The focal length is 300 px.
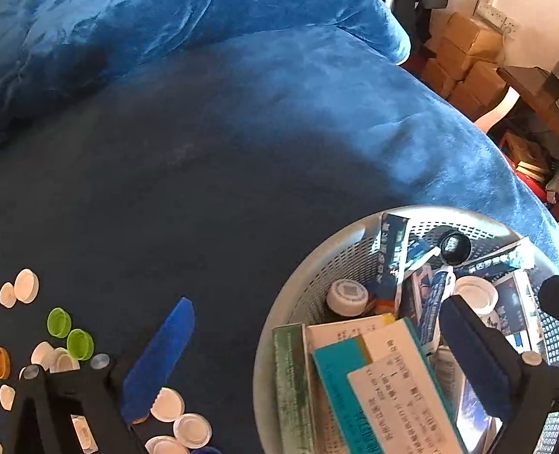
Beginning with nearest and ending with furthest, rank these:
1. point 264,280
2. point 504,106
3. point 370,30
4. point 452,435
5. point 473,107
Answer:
point 452,435 → point 264,280 → point 370,30 → point 504,106 → point 473,107

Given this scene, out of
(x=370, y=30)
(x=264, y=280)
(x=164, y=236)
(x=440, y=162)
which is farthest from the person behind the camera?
(x=370, y=30)

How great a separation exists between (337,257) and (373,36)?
59.6 centimetres

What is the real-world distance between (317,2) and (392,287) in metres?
0.530

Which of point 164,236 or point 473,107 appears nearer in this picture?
point 164,236

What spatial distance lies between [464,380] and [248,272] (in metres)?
0.198

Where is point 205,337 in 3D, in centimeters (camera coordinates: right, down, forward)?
(-6.5, 9.4, 23.8)

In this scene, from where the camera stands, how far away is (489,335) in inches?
2.83

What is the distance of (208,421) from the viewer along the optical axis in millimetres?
200

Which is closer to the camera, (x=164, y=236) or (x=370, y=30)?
(x=164, y=236)

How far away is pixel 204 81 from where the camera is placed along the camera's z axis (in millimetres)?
423

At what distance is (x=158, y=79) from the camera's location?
1.429 ft

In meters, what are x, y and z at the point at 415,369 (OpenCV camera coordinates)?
(0.067, 0.074, 0.127)

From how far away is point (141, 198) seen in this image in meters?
0.315

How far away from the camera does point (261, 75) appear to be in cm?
42.8

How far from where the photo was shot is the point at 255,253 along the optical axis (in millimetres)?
278

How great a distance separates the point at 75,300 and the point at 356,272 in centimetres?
28.5

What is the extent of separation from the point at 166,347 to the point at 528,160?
118.9cm

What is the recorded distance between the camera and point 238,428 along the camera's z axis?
19.7 centimetres

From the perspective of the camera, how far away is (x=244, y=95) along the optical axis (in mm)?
401

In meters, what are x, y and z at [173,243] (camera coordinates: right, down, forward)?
(-0.108, 0.017, 0.286)

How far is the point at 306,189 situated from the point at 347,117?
0.137 meters

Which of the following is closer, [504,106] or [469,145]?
[469,145]
